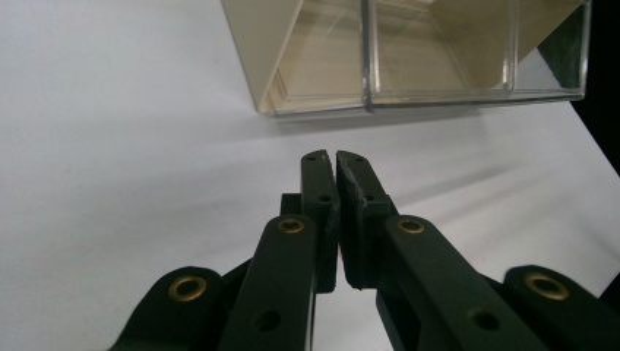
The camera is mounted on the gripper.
Q1. Identify the one closer to the camera: the point at (225, 217) or the bin at (408, 50). Use a full sentence.
A1. Of the point at (225, 217) and the bin at (408, 50), the shallower in depth is the point at (225, 217).

Q2. What's farther from the viewpoint: the point at (432, 164) or the point at (376, 261)? Use a full sentence.
A2. Between the point at (432, 164) and the point at (376, 261), the object deeper in the scene is the point at (432, 164).

Q3. The point at (114, 261) is it farther from camera than the point at (95, 25)?
A3. No

Q4. distance from the bin at (408, 50) to the point at (386, 104), in mm? Use a full sentence.
A4. The 3D distance between the bin at (408, 50) and the point at (386, 104) comes to 209 mm.

Q5. Is distance camera to the point at (386, 104) smaller than 240 mm?
A5. Yes

